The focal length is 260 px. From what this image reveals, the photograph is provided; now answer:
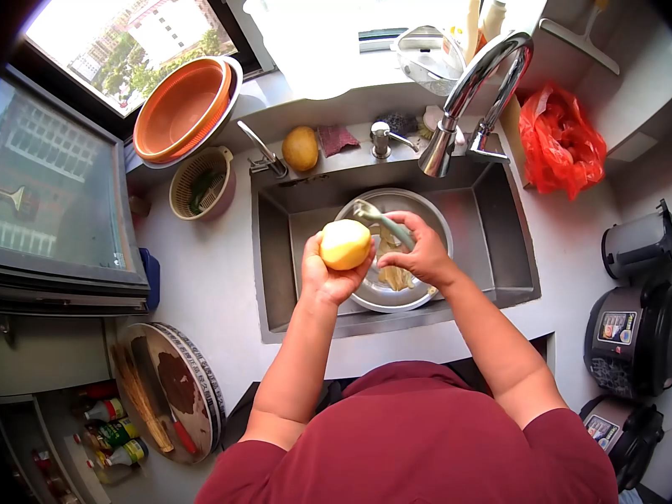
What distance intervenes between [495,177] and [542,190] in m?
0.177

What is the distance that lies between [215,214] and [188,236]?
0.113 meters

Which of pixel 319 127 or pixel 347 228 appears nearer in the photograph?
pixel 347 228

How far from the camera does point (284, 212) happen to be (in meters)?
0.787

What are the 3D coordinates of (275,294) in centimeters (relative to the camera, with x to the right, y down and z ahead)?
(-15.0, 10.4, 62.4)

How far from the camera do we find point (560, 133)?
37.8 centimetres

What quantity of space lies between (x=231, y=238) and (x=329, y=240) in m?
0.344

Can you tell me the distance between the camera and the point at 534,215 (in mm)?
503

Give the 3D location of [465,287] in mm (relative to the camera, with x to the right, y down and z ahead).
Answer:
(182, 50, 331)

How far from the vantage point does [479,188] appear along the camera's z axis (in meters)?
0.697

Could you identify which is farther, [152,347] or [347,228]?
[152,347]

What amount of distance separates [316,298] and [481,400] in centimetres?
25.4

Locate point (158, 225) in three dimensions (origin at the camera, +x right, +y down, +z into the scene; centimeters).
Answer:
(-55.5, -9.0, 66.9)

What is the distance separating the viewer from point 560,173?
343mm

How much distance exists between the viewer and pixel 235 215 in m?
0.627

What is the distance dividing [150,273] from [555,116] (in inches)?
44.55

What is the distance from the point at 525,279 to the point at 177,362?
0.876m

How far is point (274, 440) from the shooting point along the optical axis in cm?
24.7

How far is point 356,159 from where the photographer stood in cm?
60.9

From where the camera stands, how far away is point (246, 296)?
23.22 inches
